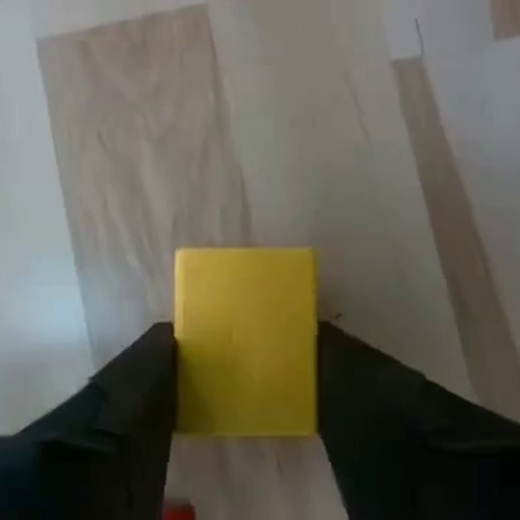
<question>Would you mind estimating how wide the yellow block is? Use a full sentence.</question>
<answer>The breadth of the yellow block is about 2.8 centimetres.</answer>
